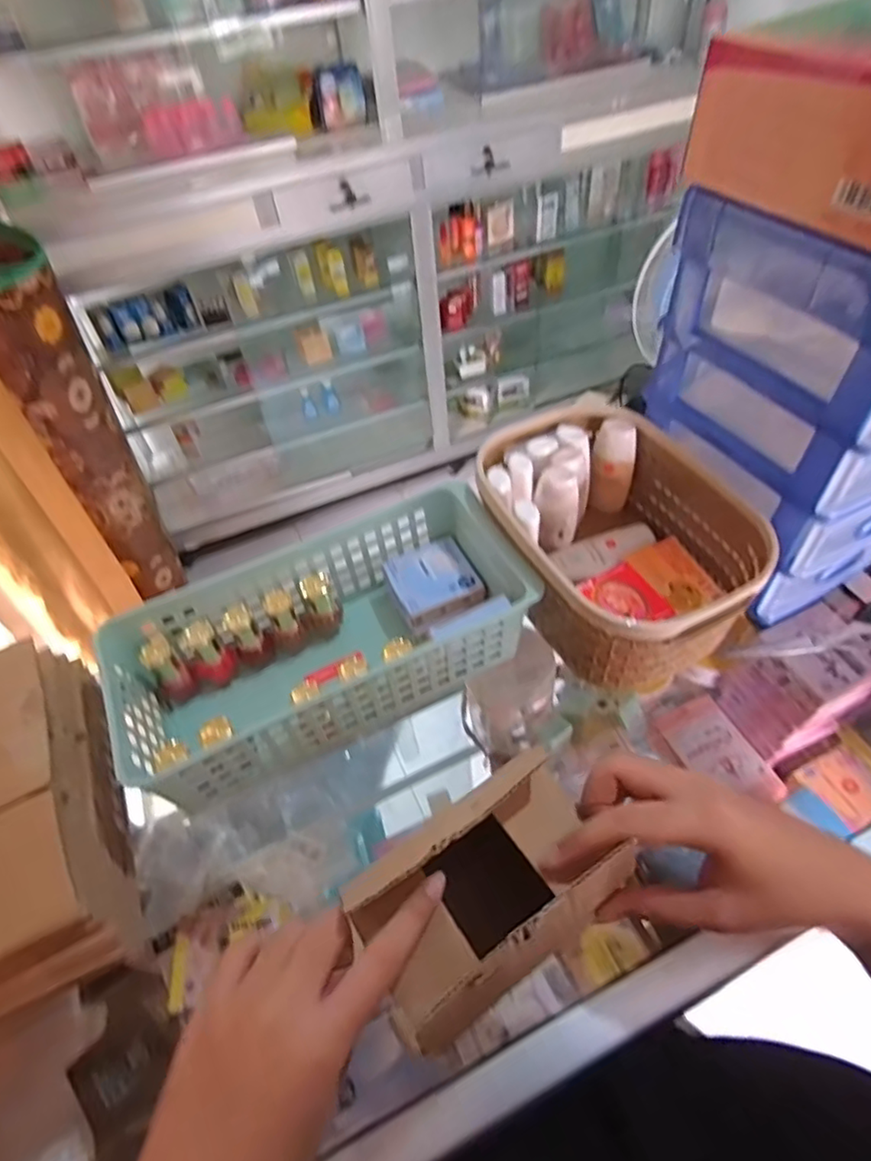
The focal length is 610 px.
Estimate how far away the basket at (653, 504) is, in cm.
49.2
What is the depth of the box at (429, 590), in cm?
50.8
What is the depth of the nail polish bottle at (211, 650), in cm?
47.9
